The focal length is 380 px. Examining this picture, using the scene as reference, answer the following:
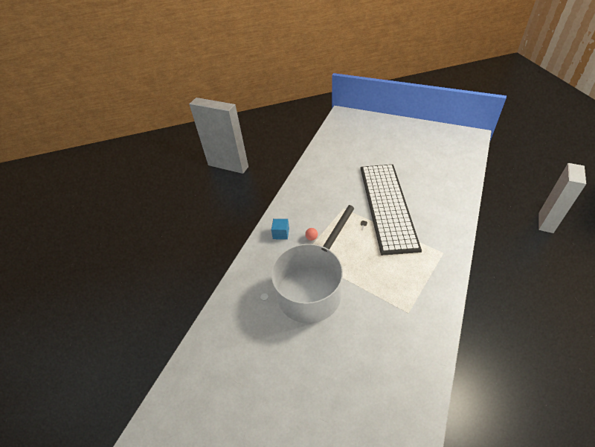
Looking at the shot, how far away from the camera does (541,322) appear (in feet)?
5.971

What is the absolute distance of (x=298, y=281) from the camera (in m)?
1.164

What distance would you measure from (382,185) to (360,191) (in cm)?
8.7

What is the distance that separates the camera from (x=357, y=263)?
3.929ft

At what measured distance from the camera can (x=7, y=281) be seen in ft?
7.261

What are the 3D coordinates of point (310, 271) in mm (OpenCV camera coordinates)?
(41, 151, 1185)

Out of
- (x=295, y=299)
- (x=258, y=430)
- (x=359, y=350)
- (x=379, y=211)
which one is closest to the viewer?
(x=258, y=430)

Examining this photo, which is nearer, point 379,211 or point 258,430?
point 258,430

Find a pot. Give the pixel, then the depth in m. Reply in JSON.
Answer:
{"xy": [310, 279], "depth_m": 1.166}

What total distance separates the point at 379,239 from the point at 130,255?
1.663 metres

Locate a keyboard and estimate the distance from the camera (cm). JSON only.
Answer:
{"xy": [389, 211], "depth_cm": 131.5}

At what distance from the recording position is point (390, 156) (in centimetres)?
154.4

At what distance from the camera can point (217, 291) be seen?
1164 millimetres

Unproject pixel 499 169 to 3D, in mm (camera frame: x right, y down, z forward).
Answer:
(1377, -368, 2565)

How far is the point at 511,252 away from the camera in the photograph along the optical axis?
2101 millimetres

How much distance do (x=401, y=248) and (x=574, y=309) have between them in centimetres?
126.2

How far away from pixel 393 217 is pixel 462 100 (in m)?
0.670

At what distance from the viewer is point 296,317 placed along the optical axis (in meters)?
1.060

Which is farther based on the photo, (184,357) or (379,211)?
(379,211)

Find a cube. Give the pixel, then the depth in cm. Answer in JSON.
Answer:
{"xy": [280, 229], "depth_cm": 125.0}
